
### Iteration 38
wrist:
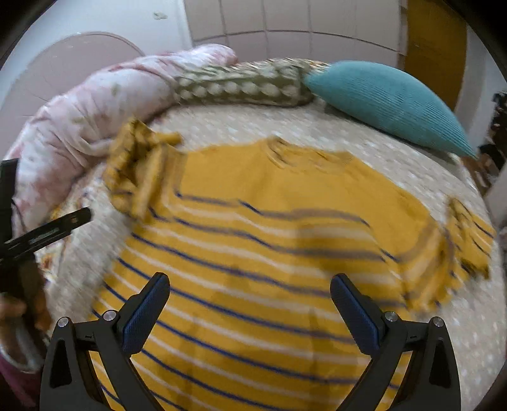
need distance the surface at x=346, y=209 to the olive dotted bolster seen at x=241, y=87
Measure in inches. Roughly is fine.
16 in.

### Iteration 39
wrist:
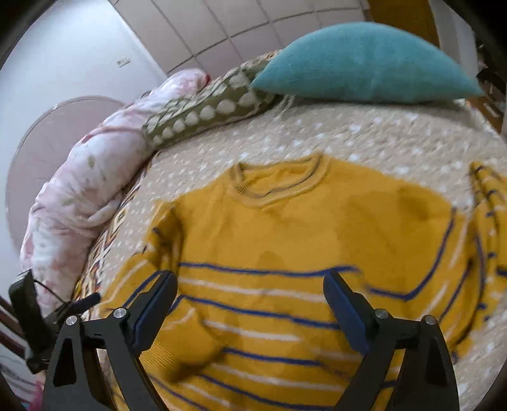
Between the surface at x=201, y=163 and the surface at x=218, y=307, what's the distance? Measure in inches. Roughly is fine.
11 in.
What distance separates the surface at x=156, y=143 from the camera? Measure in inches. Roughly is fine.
20 in.
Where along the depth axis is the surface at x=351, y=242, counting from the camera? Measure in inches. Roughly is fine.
6 in.

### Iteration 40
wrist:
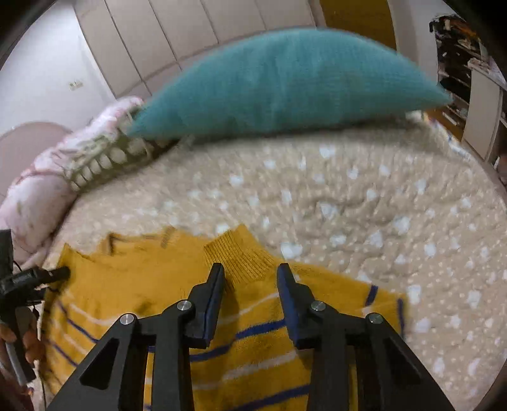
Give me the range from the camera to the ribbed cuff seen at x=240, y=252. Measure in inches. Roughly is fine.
5 in.
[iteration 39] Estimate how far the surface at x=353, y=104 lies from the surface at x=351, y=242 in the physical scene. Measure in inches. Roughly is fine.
10 in.
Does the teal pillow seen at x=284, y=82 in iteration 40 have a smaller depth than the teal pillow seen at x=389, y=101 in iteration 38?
Yes.
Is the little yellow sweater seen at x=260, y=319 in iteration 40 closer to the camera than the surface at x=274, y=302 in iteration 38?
Yes.
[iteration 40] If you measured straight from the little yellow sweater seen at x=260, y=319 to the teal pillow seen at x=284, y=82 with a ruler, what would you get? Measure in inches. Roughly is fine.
9 in.
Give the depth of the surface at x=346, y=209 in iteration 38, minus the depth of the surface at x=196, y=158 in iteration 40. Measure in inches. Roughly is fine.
-3 in.
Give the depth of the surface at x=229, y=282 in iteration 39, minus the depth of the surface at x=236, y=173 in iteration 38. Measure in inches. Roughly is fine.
-3 in.
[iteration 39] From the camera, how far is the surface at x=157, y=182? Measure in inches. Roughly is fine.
17 in.
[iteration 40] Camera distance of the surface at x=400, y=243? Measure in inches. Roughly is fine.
5 in.
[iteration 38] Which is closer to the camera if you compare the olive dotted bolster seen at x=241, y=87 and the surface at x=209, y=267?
The surface at x=209, y=267.
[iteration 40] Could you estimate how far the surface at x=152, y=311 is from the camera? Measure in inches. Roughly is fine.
5 in.
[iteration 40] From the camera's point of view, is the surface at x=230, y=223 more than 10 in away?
No.
